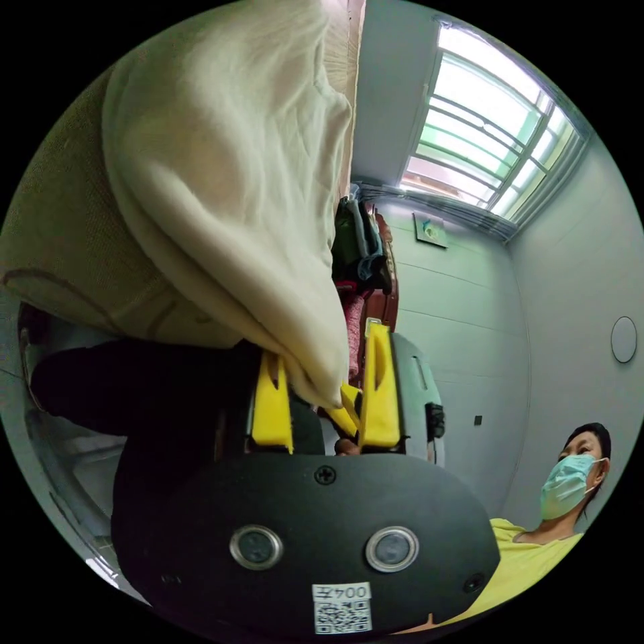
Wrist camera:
| point (456, 456) depth estimate | 1.65 metres |
| measured depth of point (396, 306) | 2.00 metres |
| viewer distance to point (436, 249) | 2.32 metres |
| point (432, 229) distance from lens | 2.38 metres |
| estimated 3D distance, point (484, 331) to point (409, 220) | 1.94 metres |
| camera proximity point (484, 331) vs point (409, 220) | Point (484, 331) |
| point (432, 229)–point (436, 249) distance | 0.37 metres |
